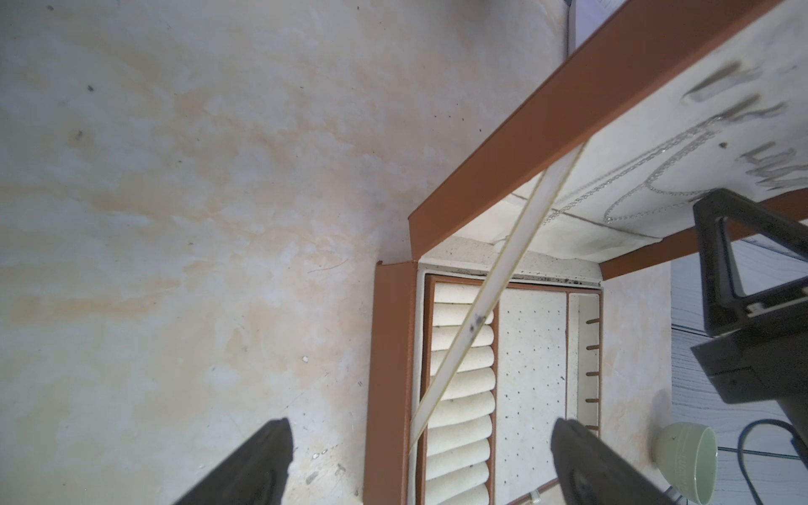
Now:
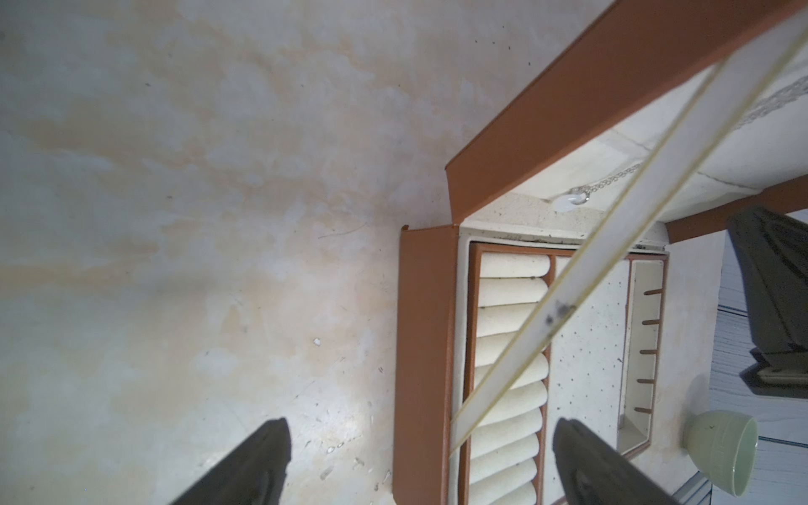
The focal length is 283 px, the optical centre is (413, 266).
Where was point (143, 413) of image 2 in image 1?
[159, 420]
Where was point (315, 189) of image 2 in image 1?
[305, 233]
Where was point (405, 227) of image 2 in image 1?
[380, 262]
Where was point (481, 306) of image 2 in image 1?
[436, 325]
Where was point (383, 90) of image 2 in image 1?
[360, 156]
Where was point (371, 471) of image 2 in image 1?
[352, 477]
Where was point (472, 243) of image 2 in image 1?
[427, 274]
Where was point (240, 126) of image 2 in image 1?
[247, 188]
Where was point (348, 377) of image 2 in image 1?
[331, 390]
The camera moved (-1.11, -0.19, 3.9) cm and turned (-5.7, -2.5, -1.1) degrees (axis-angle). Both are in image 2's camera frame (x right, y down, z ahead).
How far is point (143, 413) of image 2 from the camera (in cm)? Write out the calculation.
Same point in image 1: (159, 420)
Lens distortion: small, but non-square pixels can throw off triangulation
Estimated depth ≈ 12.5 cm
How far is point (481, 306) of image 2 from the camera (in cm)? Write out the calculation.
Same point in image 1: (436, 325)
Lens distortion: small
Without the rotation = (436, 325) rotated by (5.7, 2.5, 1.1) degrees = (447, 297)
Disparity in x = 447 - 481 = -34 px
Pixels from centre = 447 - 413 = 34 px
Depth = (focal length × move right - pixels from centre × move ahead) / disparity = (283 × (-1.11) - 34 × 3.9) / (-34) = (-314.13 - 132.6) / (-34) = -446.73 / (-34) = 13.1 cm
